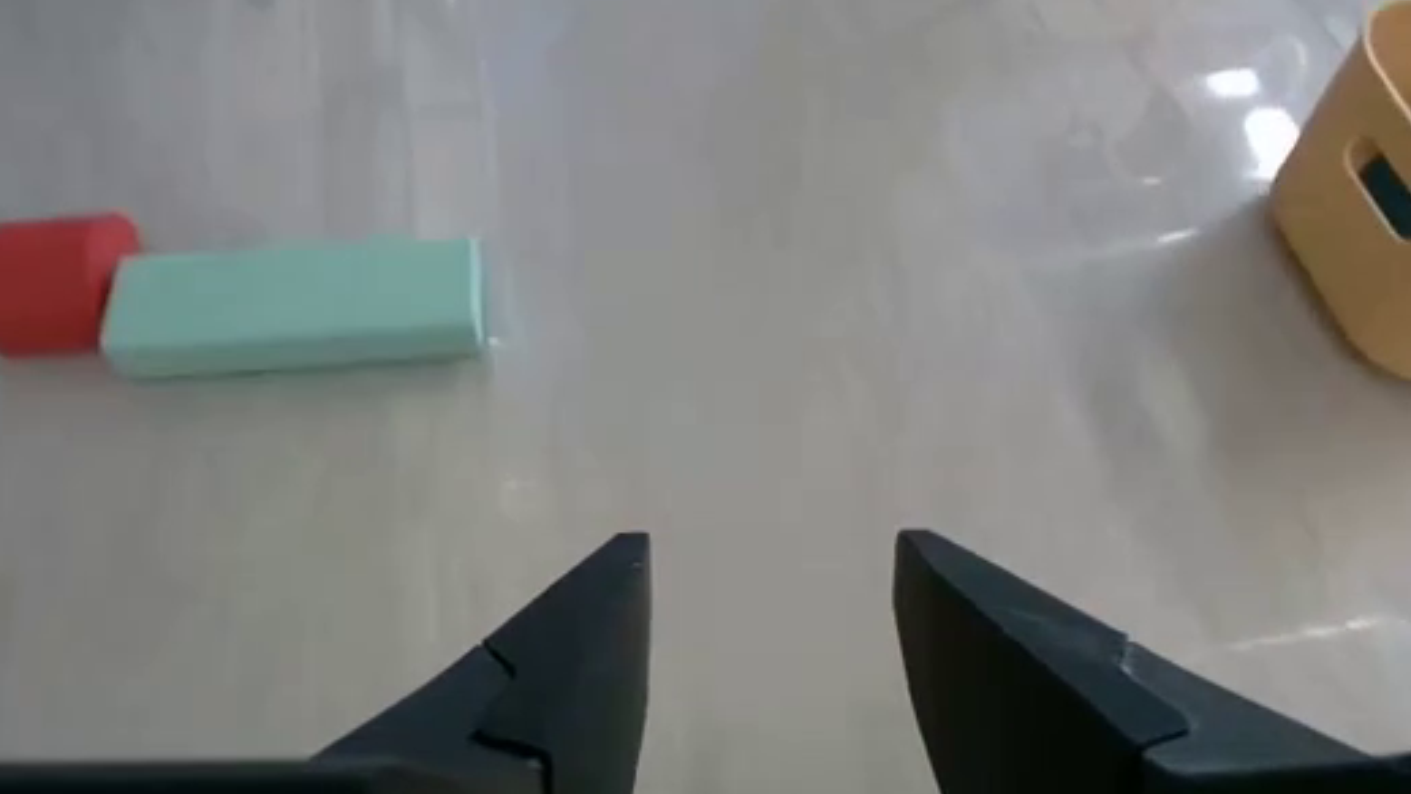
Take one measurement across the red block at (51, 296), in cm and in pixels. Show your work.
True span: about 3.5 cm
Edges: (46, 217), (56, 355)
Span in pixels = sqrt((56 - 46)^2 + (355 - 217)^2) = 138 px
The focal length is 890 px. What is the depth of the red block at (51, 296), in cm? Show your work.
Distance = focal length * true span / span in pixels = 890 * 3.5 / 138 = 22.6 cm
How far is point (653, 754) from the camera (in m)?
0.19
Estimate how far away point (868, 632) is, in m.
0.21
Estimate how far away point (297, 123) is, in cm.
27.0
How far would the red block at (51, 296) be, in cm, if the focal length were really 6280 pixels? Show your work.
Distance = focal length * true span / span in pixels = 6280 * 3.5 / 138 = 159.3 cm
